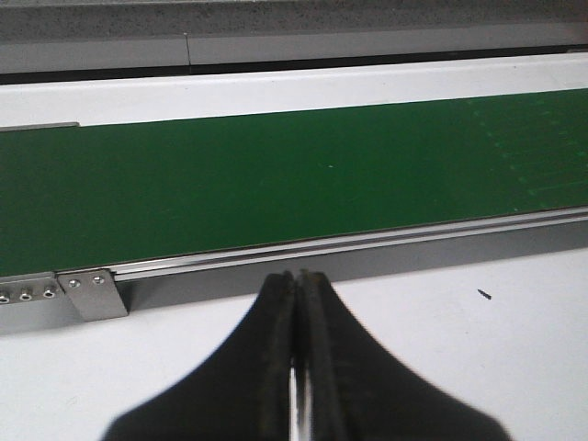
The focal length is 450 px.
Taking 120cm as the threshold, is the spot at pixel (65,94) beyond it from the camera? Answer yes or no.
No
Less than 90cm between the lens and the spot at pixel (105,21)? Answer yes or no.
Yes
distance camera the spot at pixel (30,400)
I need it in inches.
I'd estimate 12in.
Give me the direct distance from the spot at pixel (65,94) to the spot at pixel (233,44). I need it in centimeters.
~20cm
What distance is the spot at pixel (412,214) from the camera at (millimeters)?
The spot at pixel (412,214) sits about 358mm away.
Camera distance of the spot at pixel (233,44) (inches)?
22in or so.
